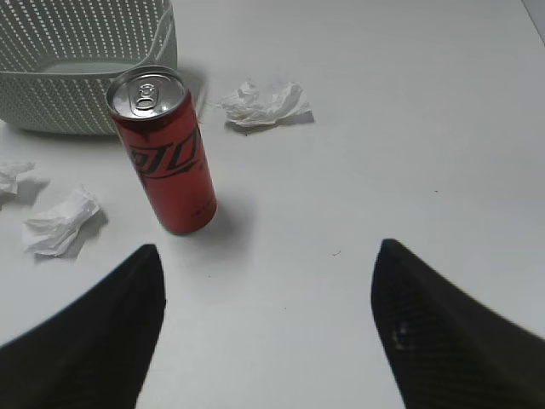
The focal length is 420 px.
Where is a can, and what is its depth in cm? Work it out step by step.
Location: (150, 104)
Edge pixels: (132, 161), (200, 135)
Span in pixels = sqrt((200 - 132)**2 + (161 - 135)**2) = 73 px
True span ~ 5.3 cm
Depth = focal length * true span / span in pixels = 420 * 5.3 / 73 = 30.5 cm
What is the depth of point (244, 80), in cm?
51.8
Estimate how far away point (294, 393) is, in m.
0.302
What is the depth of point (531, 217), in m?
0.382
